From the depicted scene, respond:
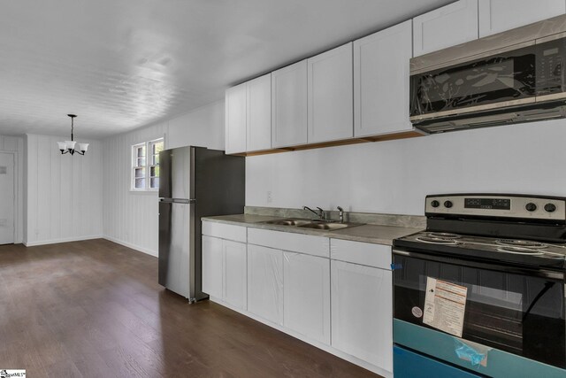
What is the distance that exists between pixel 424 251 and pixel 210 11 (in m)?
2.12

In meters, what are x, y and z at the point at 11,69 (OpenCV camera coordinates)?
(-2.77, -1.22, 3.17)

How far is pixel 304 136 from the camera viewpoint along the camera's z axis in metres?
2.89

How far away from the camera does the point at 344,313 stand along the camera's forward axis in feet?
7.31

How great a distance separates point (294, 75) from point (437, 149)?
4.79 feet

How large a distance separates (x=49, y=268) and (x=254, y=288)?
4.10 metres

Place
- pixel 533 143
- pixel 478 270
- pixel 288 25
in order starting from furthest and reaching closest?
pixel 288 25 > pixel 533 143 > pixel 478 270

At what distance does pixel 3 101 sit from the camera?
169 inches

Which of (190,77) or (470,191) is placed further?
(190,77)

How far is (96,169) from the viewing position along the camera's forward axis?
7.91 m

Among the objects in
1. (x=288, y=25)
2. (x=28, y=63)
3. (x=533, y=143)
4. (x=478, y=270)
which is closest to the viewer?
(x=478, y=270)

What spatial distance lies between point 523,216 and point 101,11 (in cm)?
308

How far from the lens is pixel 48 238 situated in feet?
23.5

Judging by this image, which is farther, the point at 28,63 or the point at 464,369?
the point at 28,63

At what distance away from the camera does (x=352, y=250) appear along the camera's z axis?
2.18 metres

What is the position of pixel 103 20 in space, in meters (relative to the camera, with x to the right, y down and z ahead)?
(-1.32, -1.23, 2.27)

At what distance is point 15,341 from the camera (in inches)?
103

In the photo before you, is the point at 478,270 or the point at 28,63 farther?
the point at 28,63

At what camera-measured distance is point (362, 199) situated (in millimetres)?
2828

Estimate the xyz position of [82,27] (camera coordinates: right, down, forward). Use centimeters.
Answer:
(-152, -123, 236)

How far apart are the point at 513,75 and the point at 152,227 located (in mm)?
5787

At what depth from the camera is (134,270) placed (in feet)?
16.0

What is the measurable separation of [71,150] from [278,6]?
489 centimetres
